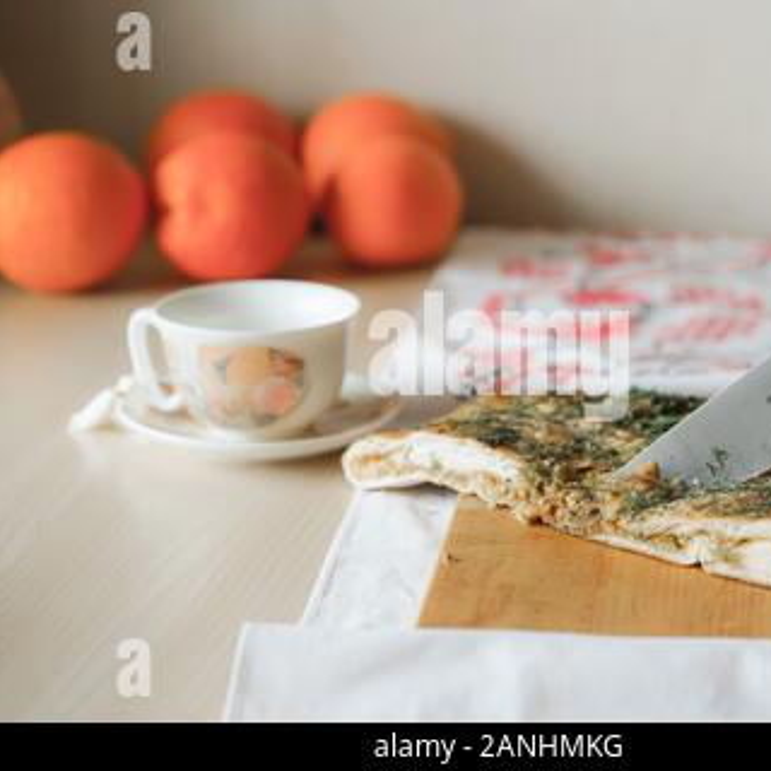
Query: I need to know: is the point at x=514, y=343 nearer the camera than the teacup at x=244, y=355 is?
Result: no
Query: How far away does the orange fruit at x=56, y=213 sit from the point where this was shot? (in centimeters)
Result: 121.5 centimeters
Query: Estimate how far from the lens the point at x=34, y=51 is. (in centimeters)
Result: 141.8 centimeters
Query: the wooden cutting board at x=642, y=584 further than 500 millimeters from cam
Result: yes
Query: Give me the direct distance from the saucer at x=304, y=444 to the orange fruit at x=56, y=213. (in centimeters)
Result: 30.1 centimeters
